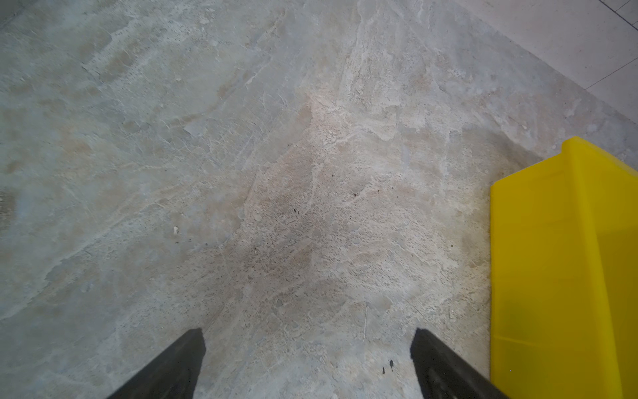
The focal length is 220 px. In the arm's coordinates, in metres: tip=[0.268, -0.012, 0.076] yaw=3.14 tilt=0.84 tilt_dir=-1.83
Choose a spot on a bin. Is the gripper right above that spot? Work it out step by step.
Bin: pixel (563, 229)
Spot straight below the gripper: (283, 318)
Error right in the picture ≈ 0.207 m
Error up in the picture ≈ 0.057 m
Picture right, in the arm's axes = (cos(yaw), sin(yaw)) = (cos(3.14), sin(3.14)) = (-1.000, 0.002)
Picture up, in the arm's axes = (-sin(yaw), cos(yaw)) = (-0.002, -1.000)
Move = error right × picture right + error up × picture up = 0.207 × (-1.000, 0.002) + 0.057 × (-0.002, -1.000) = (-0.207, -0.057) m
Goal = tip + move = (0.268, -0.012) + (-0.207, -0.057) = (0.061, -0.069) m
Length of the move = √((-0.207)² + (-0.057)²) = 0.215 m
Lined up (within 0.02 m)? 0.215 ≥ 0.02, so no
